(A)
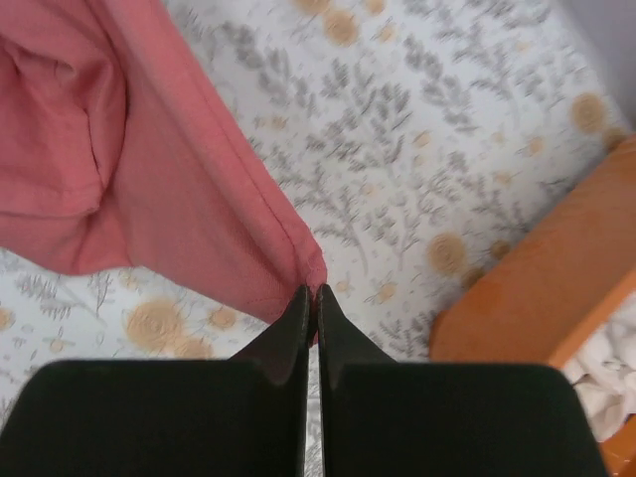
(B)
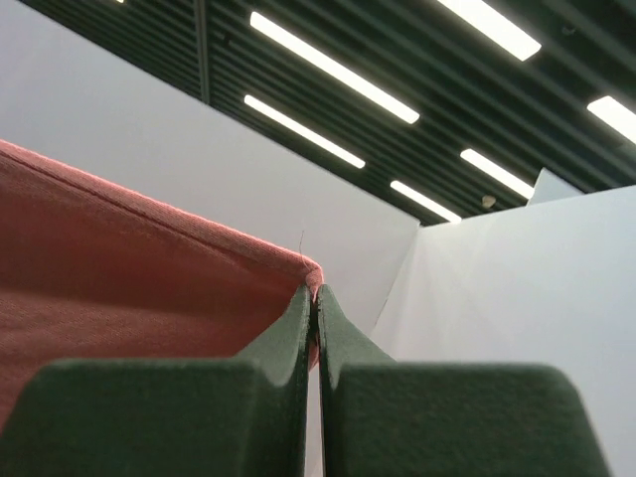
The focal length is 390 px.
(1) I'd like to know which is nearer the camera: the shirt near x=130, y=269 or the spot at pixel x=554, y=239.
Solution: The shirt near x=130, y=269
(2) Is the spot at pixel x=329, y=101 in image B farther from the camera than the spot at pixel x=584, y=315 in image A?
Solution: Yes
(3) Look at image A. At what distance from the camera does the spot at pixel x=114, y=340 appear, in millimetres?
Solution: Around 320 mm
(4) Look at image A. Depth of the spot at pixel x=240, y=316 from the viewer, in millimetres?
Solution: Around 336 mm
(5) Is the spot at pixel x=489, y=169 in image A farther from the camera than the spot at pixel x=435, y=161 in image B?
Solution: No
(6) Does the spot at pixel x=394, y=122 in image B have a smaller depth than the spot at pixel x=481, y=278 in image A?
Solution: No
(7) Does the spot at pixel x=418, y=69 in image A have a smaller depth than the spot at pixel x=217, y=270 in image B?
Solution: No
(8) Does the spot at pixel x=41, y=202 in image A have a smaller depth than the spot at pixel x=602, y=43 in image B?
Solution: Yes
